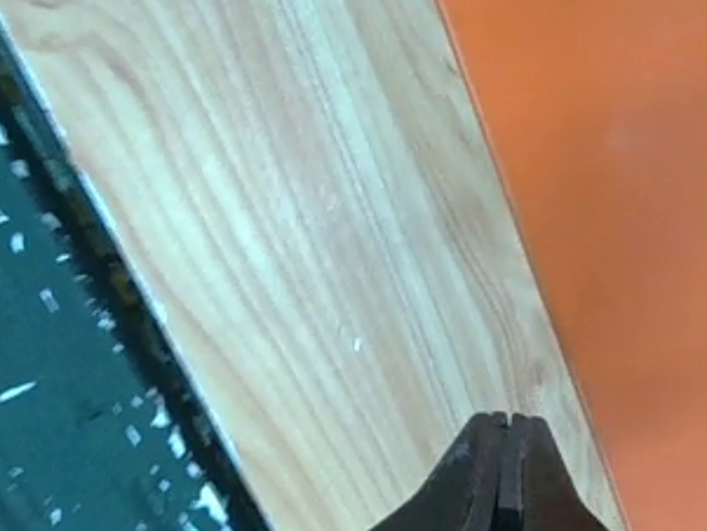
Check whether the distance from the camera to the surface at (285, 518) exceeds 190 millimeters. Yes.
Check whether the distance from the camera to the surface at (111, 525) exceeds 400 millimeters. No.
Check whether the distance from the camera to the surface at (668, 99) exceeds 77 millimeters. Yes.
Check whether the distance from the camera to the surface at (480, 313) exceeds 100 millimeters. Yes.
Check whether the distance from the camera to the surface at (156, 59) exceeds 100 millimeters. Yes.
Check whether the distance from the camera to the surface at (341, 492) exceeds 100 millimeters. Yes.
